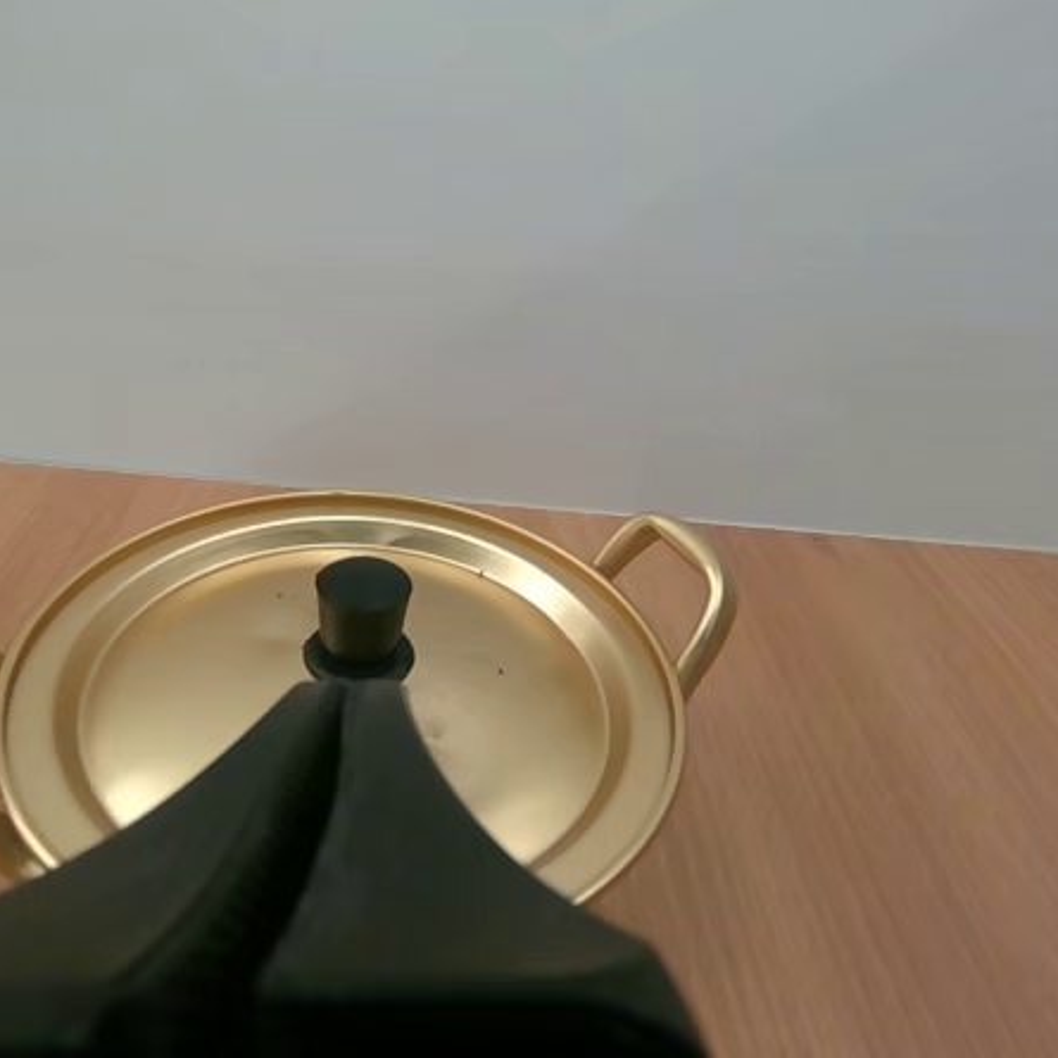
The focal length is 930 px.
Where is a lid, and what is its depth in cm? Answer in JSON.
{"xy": [540, 683], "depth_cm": 23.6}
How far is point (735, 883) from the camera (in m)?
0.272
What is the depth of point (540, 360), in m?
0.410
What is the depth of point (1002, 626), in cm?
39.9
